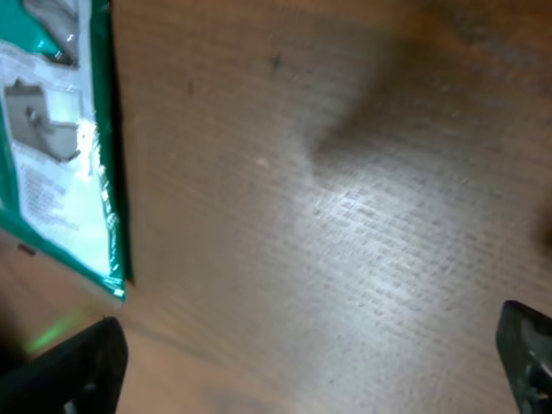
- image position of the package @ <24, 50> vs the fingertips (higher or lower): higher
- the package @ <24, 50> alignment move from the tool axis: 11 centimeters left, 7 centimeters up
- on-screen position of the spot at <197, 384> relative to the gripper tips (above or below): below
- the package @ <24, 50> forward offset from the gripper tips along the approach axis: 9 centimeters
